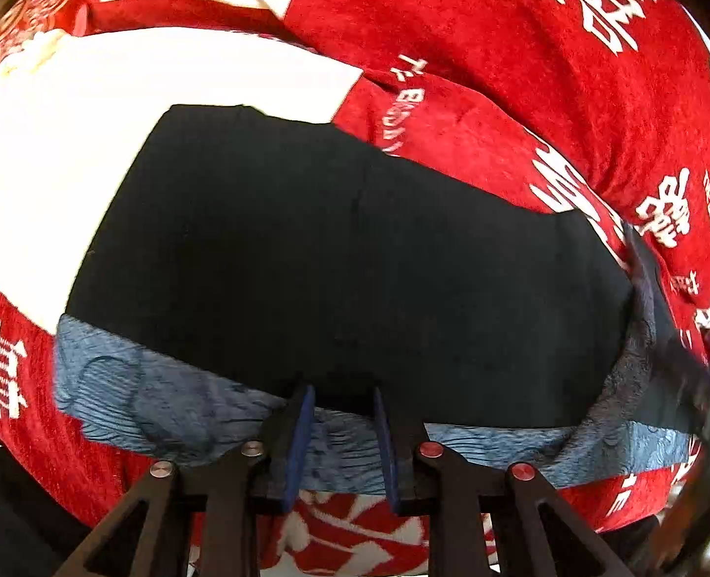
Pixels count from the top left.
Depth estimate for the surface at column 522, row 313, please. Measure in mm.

Looks like 159 mm.

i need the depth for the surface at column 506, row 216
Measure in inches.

Around 7.4 in.

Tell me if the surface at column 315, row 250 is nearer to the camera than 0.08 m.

No

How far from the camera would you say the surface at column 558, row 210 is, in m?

Roughly 0.269 m.

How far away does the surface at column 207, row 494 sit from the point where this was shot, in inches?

Its depth is about 2.2 in.

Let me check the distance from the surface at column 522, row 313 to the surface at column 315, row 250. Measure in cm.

Roughly 12.2 cm in a straight line.

